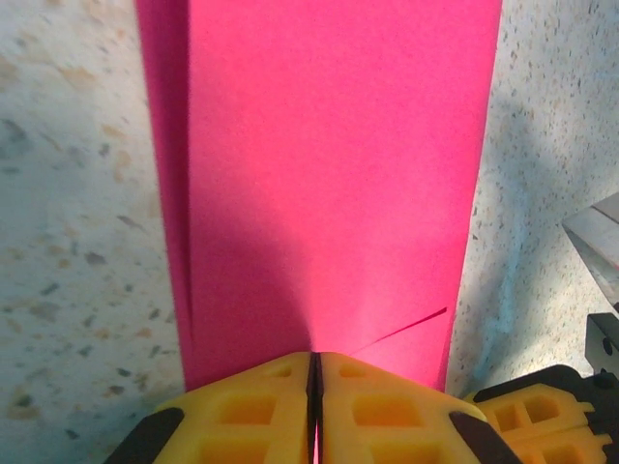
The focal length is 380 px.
The distance between the lens and pixel x=523, y=386 is 14.3 centimeters.
The distance between the lens and pixel x=357, y=395 is 6.8 centimeters.
The distance between the lens and pixel x=434, y=22 is 9.7 centimeters.
